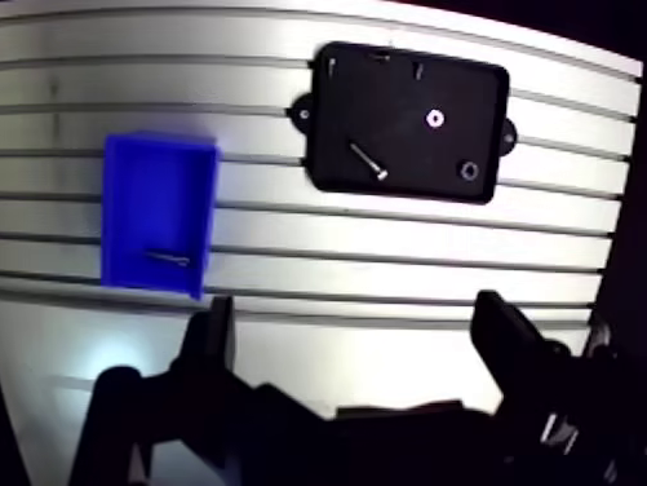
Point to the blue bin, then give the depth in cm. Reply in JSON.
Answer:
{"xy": [158, 194], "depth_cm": 49.4}

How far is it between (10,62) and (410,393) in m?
0.615

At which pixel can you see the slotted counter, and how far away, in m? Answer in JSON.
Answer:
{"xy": [47, 141], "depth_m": 0.463}

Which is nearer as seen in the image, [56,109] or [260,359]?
[56,109]

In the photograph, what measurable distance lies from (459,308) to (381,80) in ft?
0.918

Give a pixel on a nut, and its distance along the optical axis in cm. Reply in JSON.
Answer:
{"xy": [469, 169], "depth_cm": 51.1}

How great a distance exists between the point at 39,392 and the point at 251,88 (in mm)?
474

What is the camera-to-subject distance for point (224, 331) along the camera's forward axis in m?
0.139

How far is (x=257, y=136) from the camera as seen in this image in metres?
0.487

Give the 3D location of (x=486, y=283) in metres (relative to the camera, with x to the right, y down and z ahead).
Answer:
(0.195, 0.048, 0.569)

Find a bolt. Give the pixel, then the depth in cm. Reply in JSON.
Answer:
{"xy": [165, 256], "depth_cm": 51.2}

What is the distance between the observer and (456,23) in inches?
18.24

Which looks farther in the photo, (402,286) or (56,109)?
(402,286)

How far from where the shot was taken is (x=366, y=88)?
0.476 meters

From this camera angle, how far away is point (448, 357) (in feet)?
1.932

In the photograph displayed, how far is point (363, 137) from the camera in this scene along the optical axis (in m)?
0.493

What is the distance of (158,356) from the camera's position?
0.554 m

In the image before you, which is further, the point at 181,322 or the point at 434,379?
the point at 434,379

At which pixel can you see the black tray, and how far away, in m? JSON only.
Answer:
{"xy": [408, 182], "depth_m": 0.514}

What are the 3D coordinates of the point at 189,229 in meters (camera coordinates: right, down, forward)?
(-0.141, -0.014, 0.510)

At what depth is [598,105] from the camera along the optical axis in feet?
1.654

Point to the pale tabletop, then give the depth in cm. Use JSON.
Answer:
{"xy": [279, 265], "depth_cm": 53.7}

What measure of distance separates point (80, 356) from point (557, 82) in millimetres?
645
